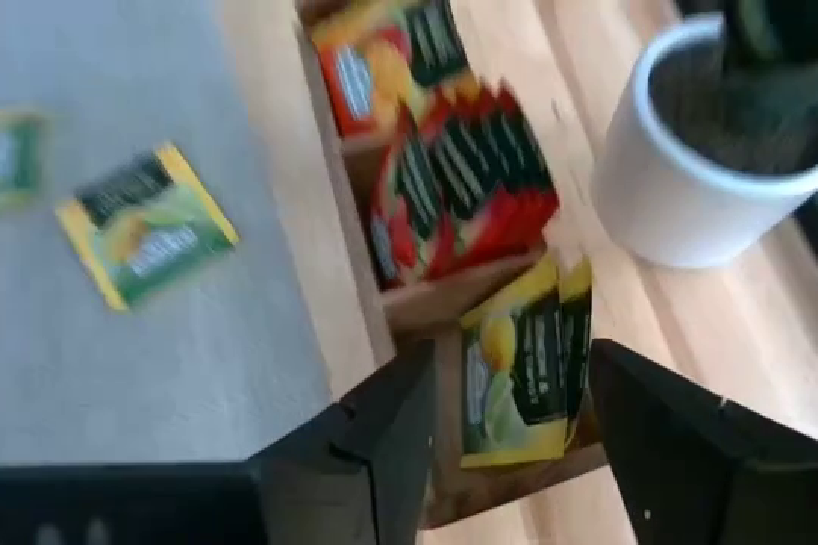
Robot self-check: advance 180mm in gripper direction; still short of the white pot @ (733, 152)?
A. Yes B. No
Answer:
B.
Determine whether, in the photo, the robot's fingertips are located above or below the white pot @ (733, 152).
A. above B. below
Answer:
B.
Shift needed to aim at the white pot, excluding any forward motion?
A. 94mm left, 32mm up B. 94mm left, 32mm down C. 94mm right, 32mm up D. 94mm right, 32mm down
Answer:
C.
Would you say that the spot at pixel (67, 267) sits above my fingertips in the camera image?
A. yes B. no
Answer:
A.
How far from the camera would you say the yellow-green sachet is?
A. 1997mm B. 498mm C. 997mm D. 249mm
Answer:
D.
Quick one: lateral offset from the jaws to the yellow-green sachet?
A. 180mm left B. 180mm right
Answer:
A.
